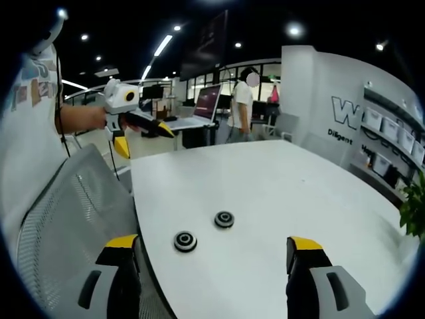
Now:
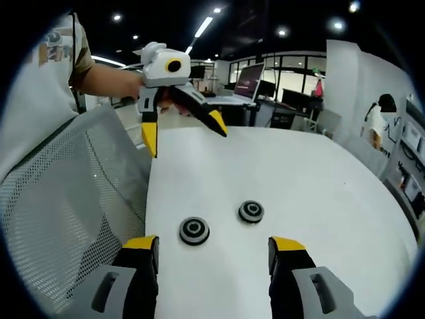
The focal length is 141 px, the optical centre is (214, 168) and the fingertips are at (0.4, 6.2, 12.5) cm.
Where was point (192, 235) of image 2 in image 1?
[184, 244]
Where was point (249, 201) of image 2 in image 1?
[221, 211]
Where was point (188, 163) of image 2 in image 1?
[164, 187]
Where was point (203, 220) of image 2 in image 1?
[190, 232]
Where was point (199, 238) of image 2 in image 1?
[190, 246]
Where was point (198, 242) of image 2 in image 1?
[189, 249]
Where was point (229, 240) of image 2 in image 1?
[212, 243]
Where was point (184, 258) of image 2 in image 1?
[181, 264]
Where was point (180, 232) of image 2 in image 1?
[175, 243]
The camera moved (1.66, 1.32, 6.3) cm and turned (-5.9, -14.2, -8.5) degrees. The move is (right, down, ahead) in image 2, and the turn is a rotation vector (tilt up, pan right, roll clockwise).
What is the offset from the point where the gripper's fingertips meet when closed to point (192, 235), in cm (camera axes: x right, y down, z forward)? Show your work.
Same point in image 1: (184, 244)
Lens distortion: too large to triangulate
Depth ≈ 17.5 cm
Right of the camera ≈ -3.0 cm
Down from the camera ≈ 9.1 cm
Offset = (right, down, depth) − fingertips = (-3.0, 9.1, 17.5) − (0.4, 6.2, 12.5) = (-3.4, 2.9, 5.0) cm
Would the fingertips close on that exact spot? no
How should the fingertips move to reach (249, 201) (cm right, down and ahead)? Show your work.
Same point in image 1: (221, 211)
Lens distortion: small
With the camera's turn undone = (221, 211) rotated by (5.9, 14.2, 8.5) degrees = (251, 200)
Shift in x = 251 − 249 = 2 px, too small to triangulate
Depth ≈ 23.8 cm
Right of the camera ≈ 6.2 cm
Down from the camera ≈ 5.7 cm
Offset = (right, down, depth) − fingertips = (6.2, 5.7, 23.8) − (0.4, 6.2, 12.5) = (5.8, -0.5, 11.3) cm
Would the fingertips close on that exact spot? no
